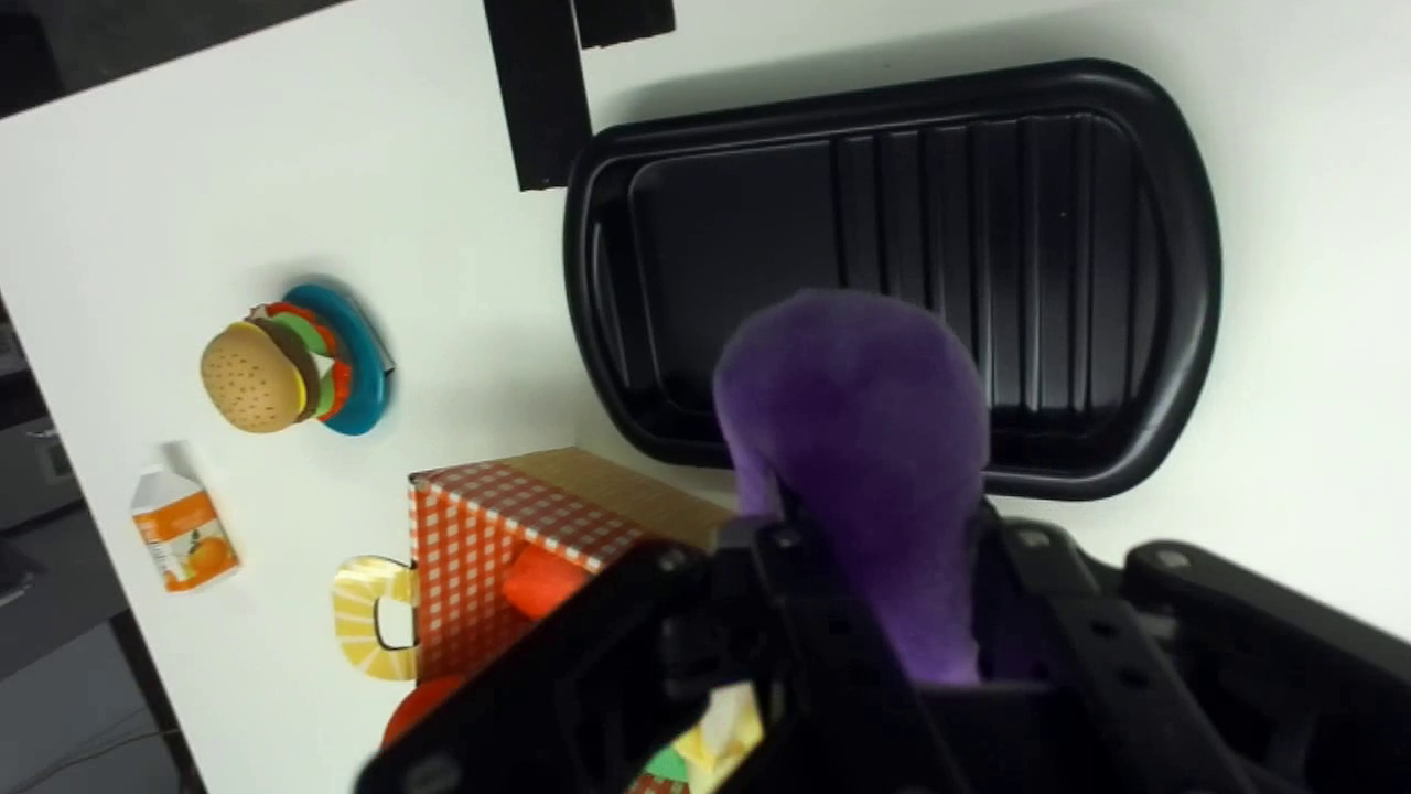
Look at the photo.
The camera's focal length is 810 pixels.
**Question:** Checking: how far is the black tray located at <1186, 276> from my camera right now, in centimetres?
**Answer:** Around 27.0cm.

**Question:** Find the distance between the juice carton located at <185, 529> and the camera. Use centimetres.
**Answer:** That's 64.6cm.

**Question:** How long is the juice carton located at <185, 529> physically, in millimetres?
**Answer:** Probably 98mm.

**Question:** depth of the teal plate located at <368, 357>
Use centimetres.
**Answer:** 49.5cm or so.

